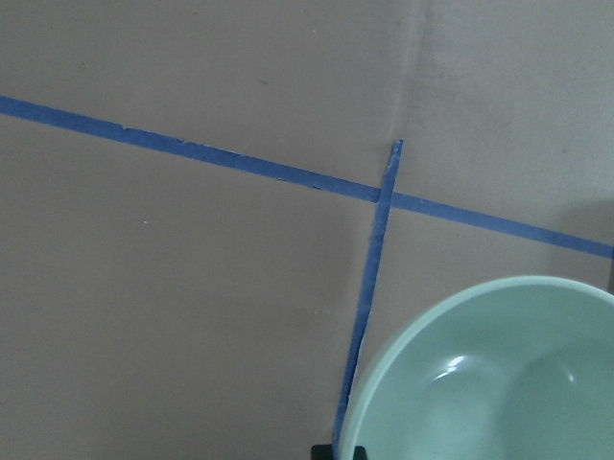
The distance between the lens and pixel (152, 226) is 265 mm.
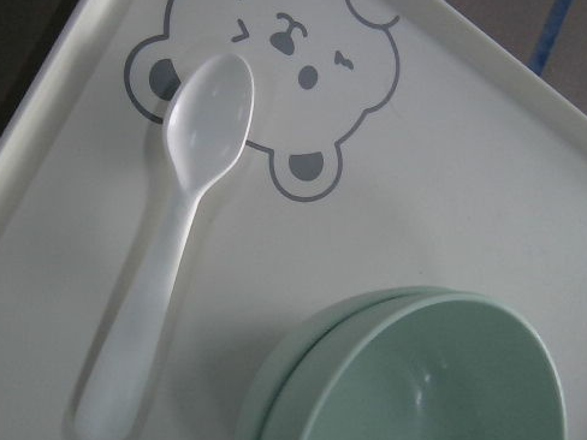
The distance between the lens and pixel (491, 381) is 218 mm.
